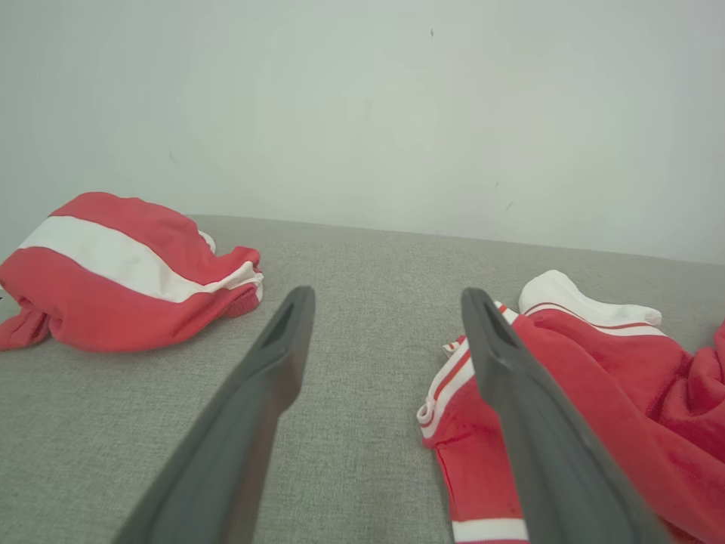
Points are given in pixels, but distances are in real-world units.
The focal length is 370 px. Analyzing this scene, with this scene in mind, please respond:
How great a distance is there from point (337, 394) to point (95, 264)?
0.648 feet

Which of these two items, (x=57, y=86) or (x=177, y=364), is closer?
(x=177, y=364)

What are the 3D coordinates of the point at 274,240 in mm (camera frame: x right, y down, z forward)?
(-98, -35, 418)

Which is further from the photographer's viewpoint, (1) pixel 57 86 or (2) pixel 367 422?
(1) pixel 57 86

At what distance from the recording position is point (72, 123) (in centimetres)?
61.3

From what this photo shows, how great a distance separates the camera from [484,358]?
8.3cm

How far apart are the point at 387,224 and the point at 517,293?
35.9 cm

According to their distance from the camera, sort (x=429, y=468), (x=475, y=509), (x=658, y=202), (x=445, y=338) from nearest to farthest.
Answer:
1. (x=475, y=509)
2. (x=429, y=468)
3. (x=445, y=338)
4. (x=658, y=202)

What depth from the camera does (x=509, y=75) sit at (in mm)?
563

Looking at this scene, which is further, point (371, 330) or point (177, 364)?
point (371, 330)

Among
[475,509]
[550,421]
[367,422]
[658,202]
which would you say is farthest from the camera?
[658,202]

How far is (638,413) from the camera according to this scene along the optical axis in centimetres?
16.6

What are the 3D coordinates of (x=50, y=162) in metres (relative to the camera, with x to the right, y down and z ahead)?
(-0.542, -0.190, 0.641)

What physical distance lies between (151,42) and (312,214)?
1.147ft

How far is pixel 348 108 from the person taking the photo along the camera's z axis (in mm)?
592

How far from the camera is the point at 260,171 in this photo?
0.640 meters

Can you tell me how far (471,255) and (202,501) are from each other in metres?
0.405

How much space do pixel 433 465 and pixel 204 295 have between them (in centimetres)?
18.8

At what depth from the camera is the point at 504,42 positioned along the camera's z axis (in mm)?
544

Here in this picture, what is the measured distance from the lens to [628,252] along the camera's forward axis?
0.685 meters

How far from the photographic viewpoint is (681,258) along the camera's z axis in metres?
0.688

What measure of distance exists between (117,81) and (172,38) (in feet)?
0.384

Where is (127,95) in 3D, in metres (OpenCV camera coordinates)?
(-0.373, -0.281, 0.592)
